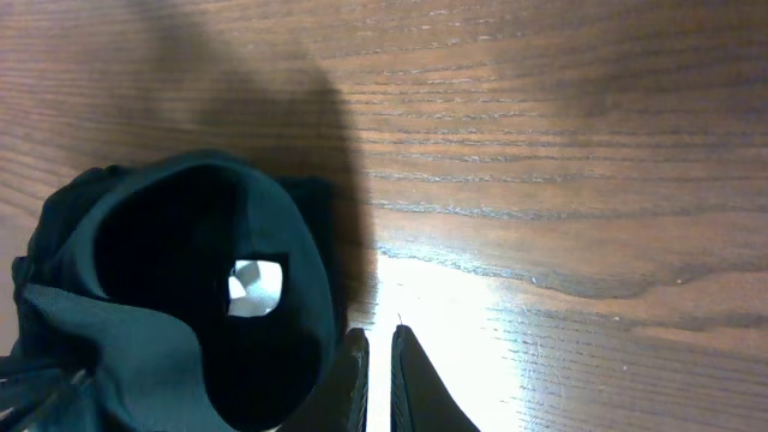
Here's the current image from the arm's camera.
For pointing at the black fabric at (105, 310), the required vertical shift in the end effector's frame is down.
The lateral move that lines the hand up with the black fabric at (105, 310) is 132 millimetres left.
